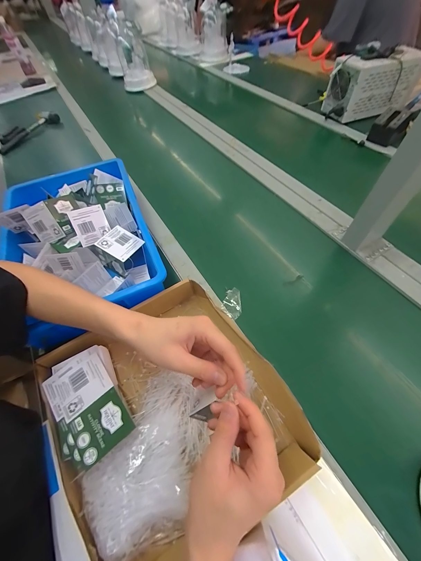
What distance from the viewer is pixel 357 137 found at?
0.74m

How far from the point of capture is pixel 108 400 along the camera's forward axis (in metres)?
0.31

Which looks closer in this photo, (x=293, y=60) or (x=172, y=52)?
(x=293, y=60)

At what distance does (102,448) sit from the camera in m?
0.28

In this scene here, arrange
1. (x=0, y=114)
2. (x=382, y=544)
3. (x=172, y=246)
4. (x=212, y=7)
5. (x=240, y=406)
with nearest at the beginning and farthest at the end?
(x=240, y=406)
(x=382, y=544)
(x=172, y=246)
(x=0, y=114)
(x=212, y=7)

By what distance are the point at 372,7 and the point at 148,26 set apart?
1448 mm

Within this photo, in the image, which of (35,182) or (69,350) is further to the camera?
(35,182)

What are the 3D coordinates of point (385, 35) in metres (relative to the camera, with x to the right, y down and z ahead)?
(0.785, -1.099, 1.028)

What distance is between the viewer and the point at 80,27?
4.784 feet

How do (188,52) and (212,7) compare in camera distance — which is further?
(188,52)

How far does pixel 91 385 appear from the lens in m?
0.32

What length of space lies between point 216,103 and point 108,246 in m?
1.52

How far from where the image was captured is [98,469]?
28.9cm

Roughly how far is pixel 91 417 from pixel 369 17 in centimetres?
170.1

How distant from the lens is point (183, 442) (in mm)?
304

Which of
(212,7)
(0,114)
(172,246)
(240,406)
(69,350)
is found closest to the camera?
(240,406)

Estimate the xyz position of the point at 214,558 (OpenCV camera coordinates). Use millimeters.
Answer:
(3, 230, 189)

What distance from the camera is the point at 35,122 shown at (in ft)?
2.99

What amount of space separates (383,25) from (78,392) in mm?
1730

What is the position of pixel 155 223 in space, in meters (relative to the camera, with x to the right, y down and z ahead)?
(-0.137, -0.141, 0.571)

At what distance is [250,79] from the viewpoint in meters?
1.15

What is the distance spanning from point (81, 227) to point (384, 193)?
0.55m

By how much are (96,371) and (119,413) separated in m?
0.07
